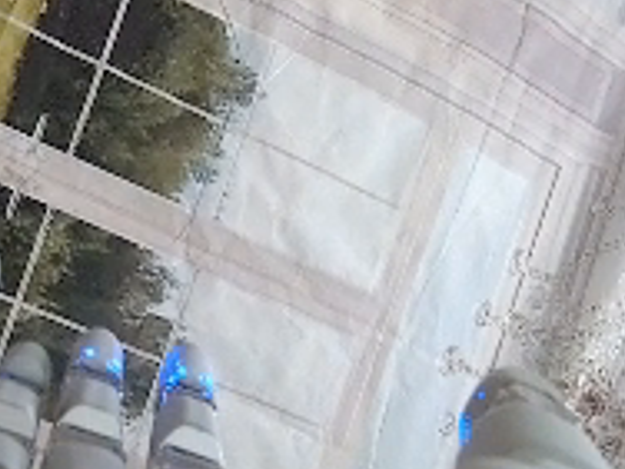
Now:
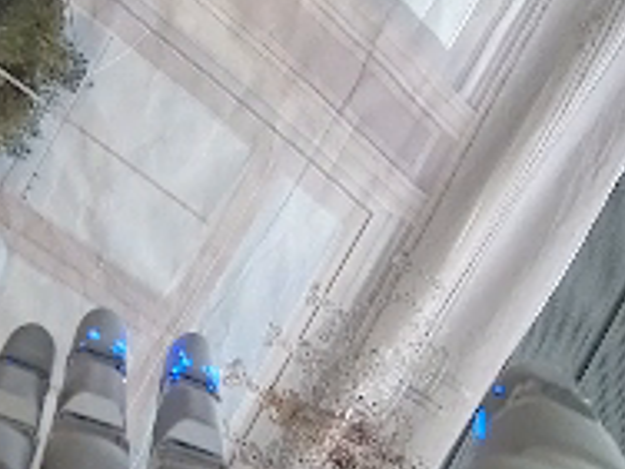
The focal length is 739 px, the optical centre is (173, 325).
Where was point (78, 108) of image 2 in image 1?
[255, 121]
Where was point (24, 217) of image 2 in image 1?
[222, 239]
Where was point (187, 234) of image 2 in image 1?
[382, 224]
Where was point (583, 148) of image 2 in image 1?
out of view
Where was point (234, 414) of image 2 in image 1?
[460, 403]
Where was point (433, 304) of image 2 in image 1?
out of view
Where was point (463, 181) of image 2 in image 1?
out of view
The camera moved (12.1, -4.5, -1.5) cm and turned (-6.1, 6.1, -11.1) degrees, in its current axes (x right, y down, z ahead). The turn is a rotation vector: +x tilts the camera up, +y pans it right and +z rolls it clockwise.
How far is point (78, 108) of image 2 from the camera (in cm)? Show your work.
Same point in image 1: (255, 121)
Lens distortion: small, but non-square pixels can throw off triangulation
Depth by eye ≈ 63.0 cm
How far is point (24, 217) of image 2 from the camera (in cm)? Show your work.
Same point in image 1: (222, 239)
Lens distortion: small, but non-square pixels can throw off triangulation
Depth by eye ≈ 63.2 cm
